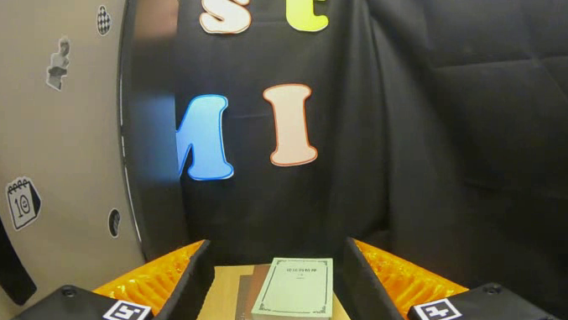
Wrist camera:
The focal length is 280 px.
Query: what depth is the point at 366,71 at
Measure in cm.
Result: Approx. 83.7 cm.
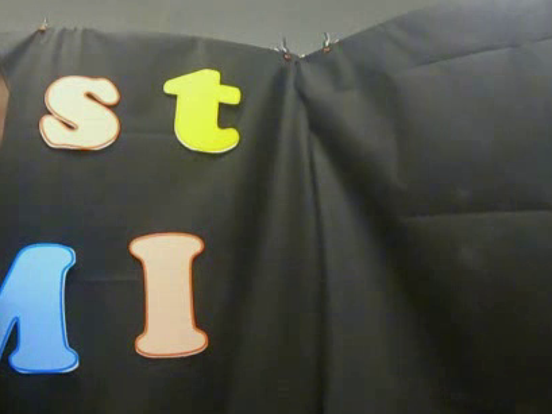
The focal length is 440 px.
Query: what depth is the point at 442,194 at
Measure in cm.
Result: Approx. 77.8 cm.
